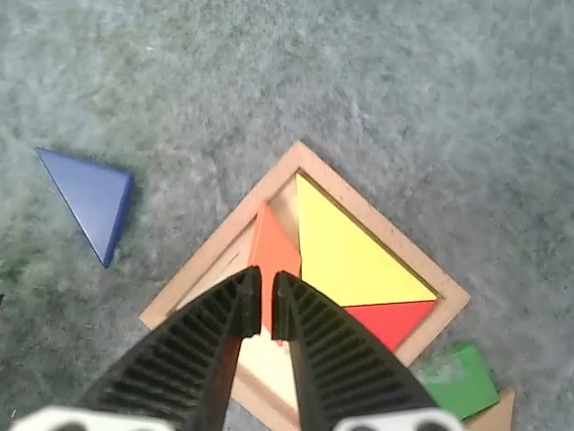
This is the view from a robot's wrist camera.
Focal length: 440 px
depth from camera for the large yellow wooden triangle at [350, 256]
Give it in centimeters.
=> The large yellow wooden triangle at [350, 256] sits about 22.5 cm away.
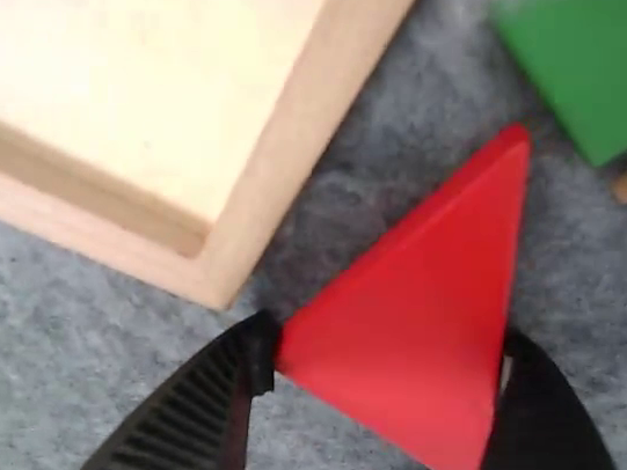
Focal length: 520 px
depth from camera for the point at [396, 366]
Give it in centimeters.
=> The point at [396, 366] sits about 10.8 cm away.
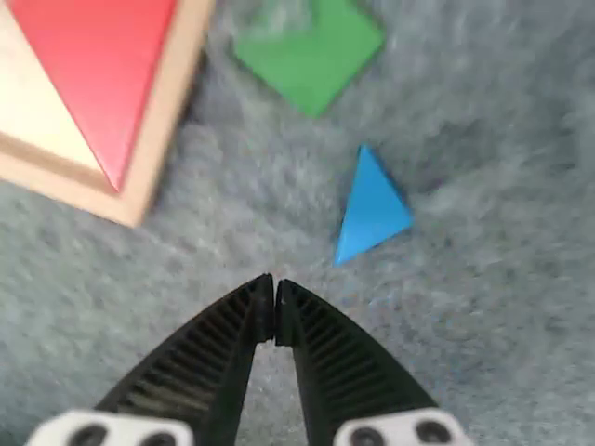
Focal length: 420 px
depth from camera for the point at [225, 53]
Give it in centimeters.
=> The point at [225, 53] sits about 13.9 cm away.
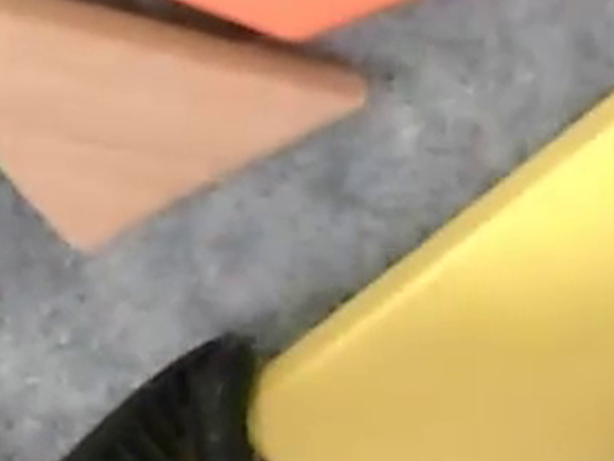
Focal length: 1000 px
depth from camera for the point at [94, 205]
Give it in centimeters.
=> The point at [94, 205] sits about 10.5 cm away.
